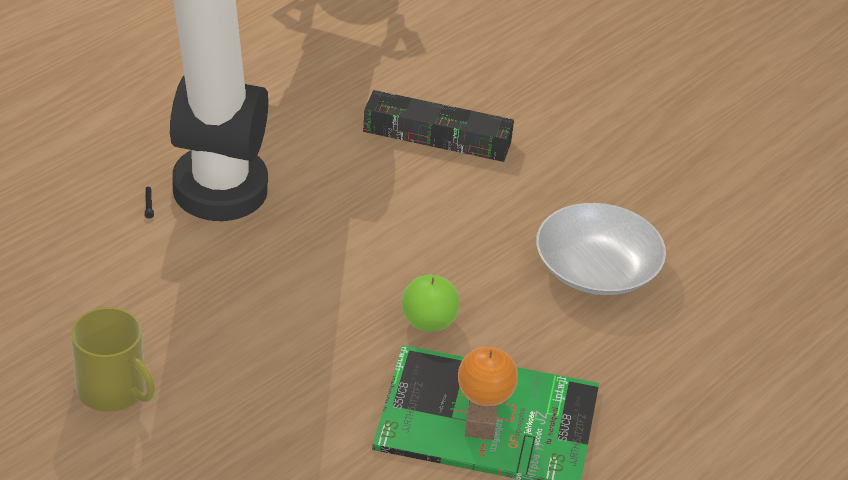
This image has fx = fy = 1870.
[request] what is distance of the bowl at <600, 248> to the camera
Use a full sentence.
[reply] The distance from the camera to the bowl at <600, 248> is 2.45 m.
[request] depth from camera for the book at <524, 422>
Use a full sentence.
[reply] The book at <524, 422> is at a depth of 2.20 m.
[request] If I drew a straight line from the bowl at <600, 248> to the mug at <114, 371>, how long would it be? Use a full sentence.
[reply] The direct distance between the bowl at <600, 248> and the mug at <114, 371> works out to 0.68 m.
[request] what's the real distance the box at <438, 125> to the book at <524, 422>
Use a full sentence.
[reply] The distance separating the box at <438, 125> and the book at <524, 422> is roughly 0.52 m.
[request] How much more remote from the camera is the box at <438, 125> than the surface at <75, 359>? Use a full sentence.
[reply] The box at <438, 125> is more remote from the camera than the surface at <75, 359> by 0.40 m.
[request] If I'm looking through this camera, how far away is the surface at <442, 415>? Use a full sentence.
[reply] The z-distance from the camera to the surface at <442, 415> is 2.20 m.
